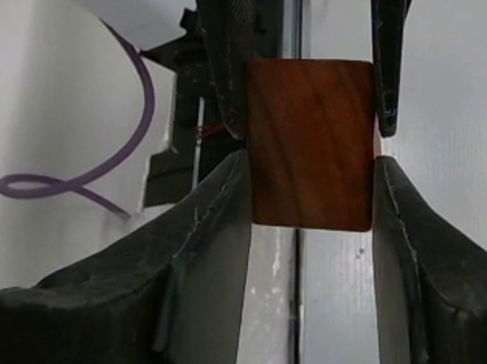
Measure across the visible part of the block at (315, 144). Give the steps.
Physical size ≈ 2.8 cm
Opposite edges: (248, 143), (372, 146)
Size in pixels = √((372 − 248)² + (146 − 143)²) = 124 px
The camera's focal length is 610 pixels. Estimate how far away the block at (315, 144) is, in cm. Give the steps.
Distance = focal length × physical size / size in pixels = 610 × 2.8 / 124 = 13.8 cm
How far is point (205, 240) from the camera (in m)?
0.089
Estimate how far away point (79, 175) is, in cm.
53.1
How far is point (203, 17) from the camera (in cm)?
13.0
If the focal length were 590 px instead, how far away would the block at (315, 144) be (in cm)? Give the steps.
Distance = focal length × physical size / size in pixels = 590 × 2.8 / 124 = 13.3 cm
